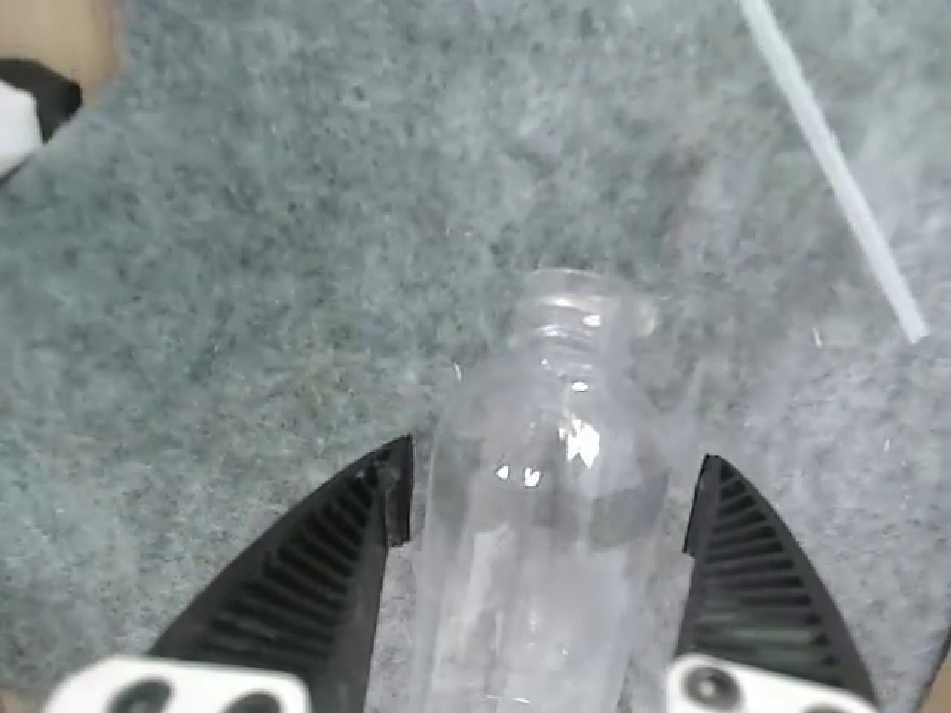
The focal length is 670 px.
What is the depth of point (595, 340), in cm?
13.7
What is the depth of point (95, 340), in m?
0.130
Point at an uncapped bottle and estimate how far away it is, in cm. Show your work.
Position in the image: (538, 520)
Endpoints: (430, 483), (659, 507)
Size in pixels = sqrt((659 - 430)**2 + (507 - 483)**2) = 230 px
True size ~ 5.0 cm
Depth = focal length * true size / size in pixels = 670 * 5.0 / 230 = 14.6 cm
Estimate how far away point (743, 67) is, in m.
0.122
